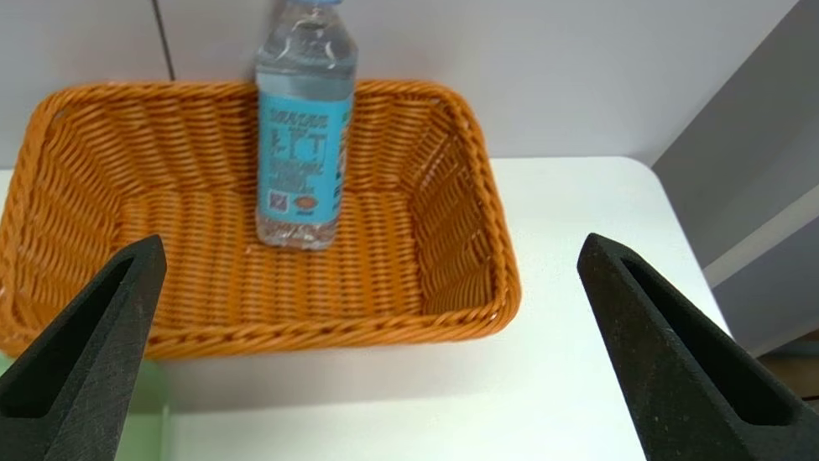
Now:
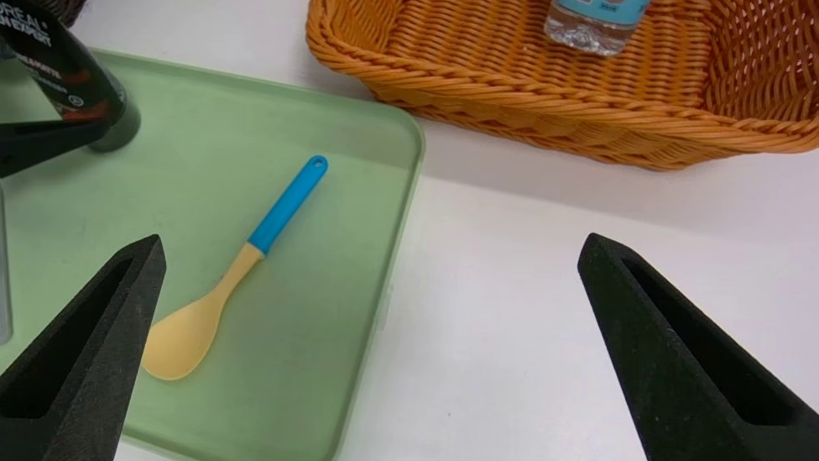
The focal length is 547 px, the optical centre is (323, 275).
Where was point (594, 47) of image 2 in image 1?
[311, 241]
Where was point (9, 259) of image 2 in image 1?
out of view
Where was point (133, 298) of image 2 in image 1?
on the gripper
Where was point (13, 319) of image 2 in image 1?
out of view
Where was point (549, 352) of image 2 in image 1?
out of view
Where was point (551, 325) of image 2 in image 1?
out of view
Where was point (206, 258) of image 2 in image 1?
out of view
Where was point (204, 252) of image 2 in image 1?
out of view
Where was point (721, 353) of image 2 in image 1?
on the gripper
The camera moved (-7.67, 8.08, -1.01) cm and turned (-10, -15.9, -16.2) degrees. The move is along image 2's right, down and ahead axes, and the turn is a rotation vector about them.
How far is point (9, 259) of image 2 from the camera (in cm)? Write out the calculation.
In image 1: out of view, so can't triangulate
Estimated depth ≈ 38.7 cm
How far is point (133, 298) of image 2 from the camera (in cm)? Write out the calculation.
In image 1: it moves with the camera, so can't triangulate
Estimated depth ≈ 10.1 cm
